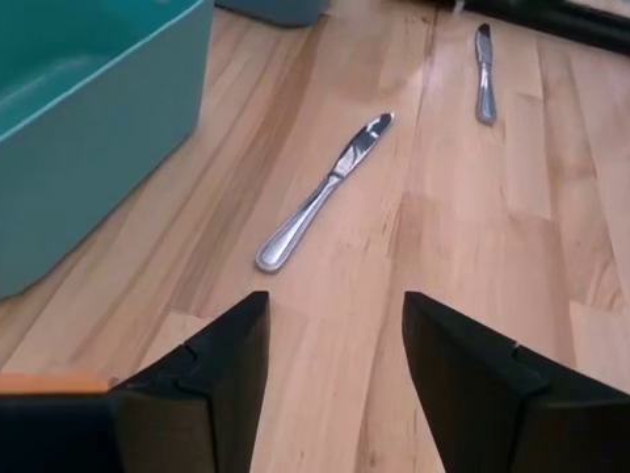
Input: Quick one, camera's view: which side of the blade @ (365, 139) is farther from the gripper, right or left?
Output: right
Input: Turning the photo upside down by spinning it 180 degrees, on which side would the teal bin @ (38, 91) appear, right or left?
Output: right
Input: A vertical line starts at the photo's centre and slides sideways. To reach a side edge without ever crossing the teal bin @ (38, 91), which way should it slide, left or right?
Output: right
